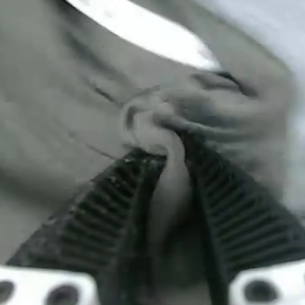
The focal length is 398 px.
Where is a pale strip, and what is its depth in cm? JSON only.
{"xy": [124, 14], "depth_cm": 12.3}
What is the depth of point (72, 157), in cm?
13.0
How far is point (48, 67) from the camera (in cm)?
12.4
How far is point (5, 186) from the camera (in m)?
0.132
